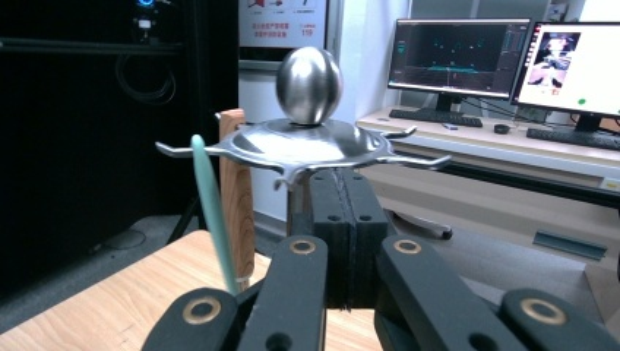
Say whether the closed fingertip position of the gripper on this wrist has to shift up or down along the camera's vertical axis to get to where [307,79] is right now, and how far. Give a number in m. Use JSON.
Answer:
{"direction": "up", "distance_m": 0.048}

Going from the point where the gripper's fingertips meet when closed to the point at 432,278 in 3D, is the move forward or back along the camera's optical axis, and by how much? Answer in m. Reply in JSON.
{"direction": "back", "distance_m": 0.053}

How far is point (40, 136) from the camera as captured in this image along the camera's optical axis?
1.20m

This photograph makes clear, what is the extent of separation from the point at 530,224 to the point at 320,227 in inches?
58.20

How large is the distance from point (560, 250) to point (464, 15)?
126.9cm

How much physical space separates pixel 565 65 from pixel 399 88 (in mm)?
703

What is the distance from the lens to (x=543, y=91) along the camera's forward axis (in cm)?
138.3

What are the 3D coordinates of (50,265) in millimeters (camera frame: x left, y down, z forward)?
(1115, 389, 1358)

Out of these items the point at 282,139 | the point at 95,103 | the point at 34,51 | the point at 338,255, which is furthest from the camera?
the point at 95,103

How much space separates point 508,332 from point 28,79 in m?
1.53

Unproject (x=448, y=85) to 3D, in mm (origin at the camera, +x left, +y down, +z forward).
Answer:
(-695, -449, 1586)

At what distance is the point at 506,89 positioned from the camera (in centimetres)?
146.1

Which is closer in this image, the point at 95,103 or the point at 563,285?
the point at 95,103

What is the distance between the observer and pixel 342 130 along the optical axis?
14.7 cm

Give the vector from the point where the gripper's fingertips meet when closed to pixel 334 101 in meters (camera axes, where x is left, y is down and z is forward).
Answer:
(-0.003, -0.040, 0.034)

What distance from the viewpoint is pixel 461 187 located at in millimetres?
1354

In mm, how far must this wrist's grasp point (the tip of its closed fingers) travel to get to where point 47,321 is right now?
646

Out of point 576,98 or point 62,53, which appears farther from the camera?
point 576,98

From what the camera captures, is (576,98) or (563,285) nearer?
(576,98)

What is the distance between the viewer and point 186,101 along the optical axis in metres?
1.69

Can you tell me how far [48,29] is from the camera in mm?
1120

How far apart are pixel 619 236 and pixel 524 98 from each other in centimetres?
65.6

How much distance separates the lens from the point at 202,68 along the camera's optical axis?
4.850ft

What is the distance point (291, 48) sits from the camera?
1.52 meters

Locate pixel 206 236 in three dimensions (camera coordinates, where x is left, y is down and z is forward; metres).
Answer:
(0.252, 0.150, 0.782)

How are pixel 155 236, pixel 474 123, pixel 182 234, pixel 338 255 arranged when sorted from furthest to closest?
pixel 155 236 > pixel 182 234 > pixel 474 123 > pixel 338 255

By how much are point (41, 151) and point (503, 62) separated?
1970 millimetres
